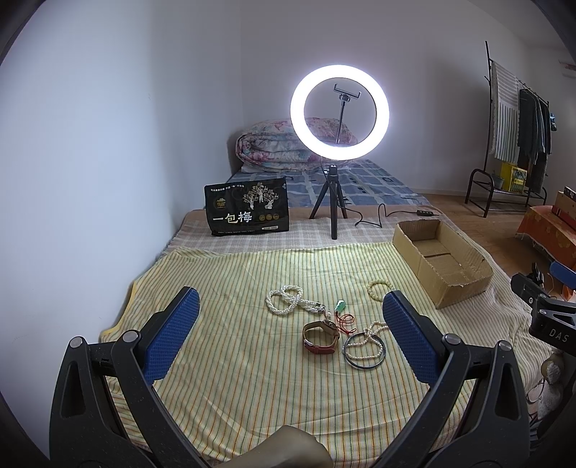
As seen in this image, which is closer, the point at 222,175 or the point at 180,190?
the point at 180,190

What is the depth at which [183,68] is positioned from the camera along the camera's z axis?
57.6cm

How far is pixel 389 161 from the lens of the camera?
5.807ft

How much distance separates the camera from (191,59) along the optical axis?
623 millimetres

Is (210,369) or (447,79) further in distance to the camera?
(447,79)

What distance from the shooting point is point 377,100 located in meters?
0.471

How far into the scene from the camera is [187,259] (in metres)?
0.515

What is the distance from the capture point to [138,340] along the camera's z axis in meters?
0.061

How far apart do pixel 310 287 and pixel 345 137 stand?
3.465ft

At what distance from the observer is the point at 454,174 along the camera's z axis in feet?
5.820

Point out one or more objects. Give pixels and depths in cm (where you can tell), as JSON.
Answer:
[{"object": "pearl necklace", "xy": [369, 334]}, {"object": "striped bedspread", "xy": [233, 360], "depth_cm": 29.3}, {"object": "dark bangle", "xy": [363, 361]}]

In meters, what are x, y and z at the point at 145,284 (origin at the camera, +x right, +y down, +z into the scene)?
(-0.329, 0.131, 0.421)

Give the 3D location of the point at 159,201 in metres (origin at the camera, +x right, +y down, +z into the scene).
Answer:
(-0.370, -0.074, 0.556)

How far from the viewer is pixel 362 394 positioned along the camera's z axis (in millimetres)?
232

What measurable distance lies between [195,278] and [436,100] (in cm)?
223.2

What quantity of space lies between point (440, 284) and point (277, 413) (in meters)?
0.356

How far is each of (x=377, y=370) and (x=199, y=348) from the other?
28.5 cm
